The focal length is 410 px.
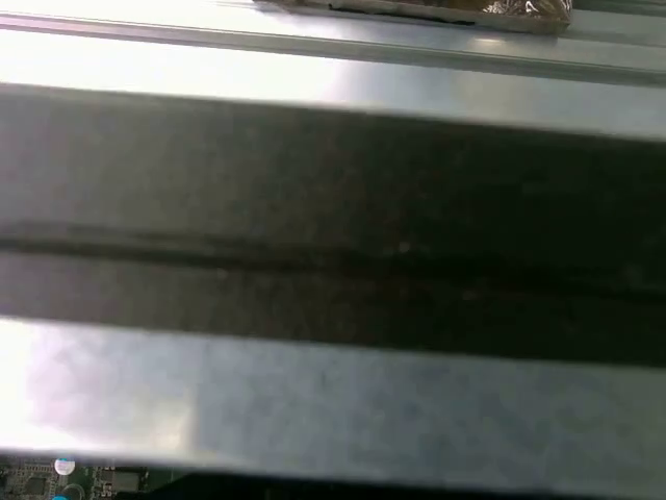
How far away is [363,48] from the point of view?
0.206m

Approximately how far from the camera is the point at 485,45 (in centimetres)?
20.7

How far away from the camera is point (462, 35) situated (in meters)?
0.208

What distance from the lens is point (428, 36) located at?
20.7 cm

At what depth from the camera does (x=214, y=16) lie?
205 mm

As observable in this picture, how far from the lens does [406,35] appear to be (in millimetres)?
207

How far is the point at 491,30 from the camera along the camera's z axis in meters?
0.209

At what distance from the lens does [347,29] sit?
0.206 m

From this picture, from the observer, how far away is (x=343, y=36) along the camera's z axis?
0.206 m
